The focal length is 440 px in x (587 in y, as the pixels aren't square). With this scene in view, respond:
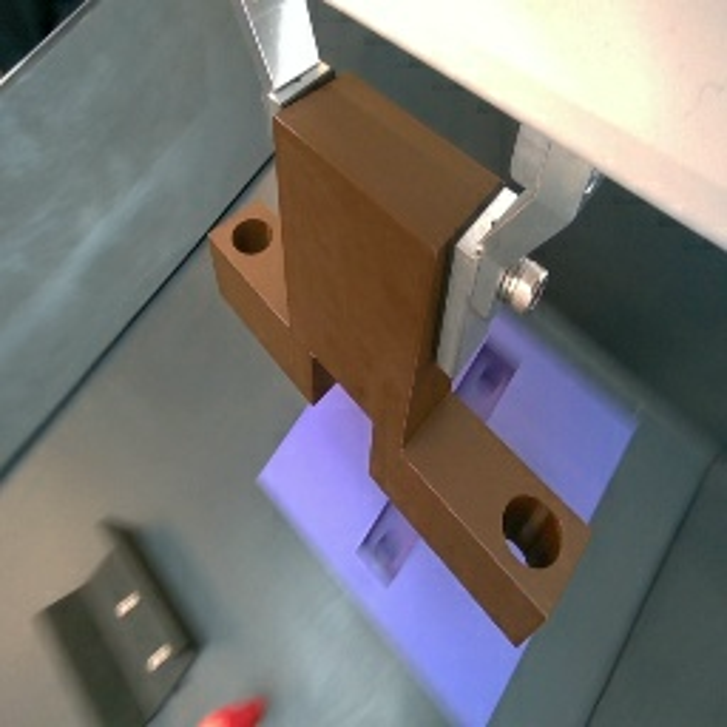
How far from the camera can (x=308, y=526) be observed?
37.4 centimetres

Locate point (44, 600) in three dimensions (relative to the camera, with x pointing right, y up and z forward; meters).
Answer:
(-0.309, -0.177, 0.435)

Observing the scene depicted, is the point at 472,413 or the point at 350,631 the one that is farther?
the point at 350,631

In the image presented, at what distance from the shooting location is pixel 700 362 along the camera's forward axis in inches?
14.86

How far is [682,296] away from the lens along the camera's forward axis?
1.192 feet

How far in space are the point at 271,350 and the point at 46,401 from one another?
1.355ft

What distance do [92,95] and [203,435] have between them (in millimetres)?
299

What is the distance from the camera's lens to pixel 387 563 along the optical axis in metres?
0.38

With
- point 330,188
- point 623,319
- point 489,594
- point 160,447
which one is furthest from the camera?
point 160,447

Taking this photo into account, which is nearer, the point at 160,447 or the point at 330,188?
the point at 330,188

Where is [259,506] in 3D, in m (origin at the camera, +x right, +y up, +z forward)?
(-0.095, -0.107, 0.438)

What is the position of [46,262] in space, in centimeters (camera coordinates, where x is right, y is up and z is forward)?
(-33.1, 8.1, 47.0)

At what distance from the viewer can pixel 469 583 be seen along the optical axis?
15.7 centimetres

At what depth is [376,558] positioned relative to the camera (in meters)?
0.38

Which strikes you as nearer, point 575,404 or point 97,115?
point 575,404

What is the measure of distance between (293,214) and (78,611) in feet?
1.37

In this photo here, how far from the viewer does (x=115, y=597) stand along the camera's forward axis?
1.381ft

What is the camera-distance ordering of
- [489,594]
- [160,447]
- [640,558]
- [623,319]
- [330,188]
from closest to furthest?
[330,188] < [489,594] < [640,558] < [623,319] < [160,447]

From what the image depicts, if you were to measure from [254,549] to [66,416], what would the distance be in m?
0.25

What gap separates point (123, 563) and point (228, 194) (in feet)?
1.10

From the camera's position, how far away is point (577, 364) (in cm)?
44.5

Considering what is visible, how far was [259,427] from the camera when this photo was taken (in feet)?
1.52

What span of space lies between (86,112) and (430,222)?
1.666 ft
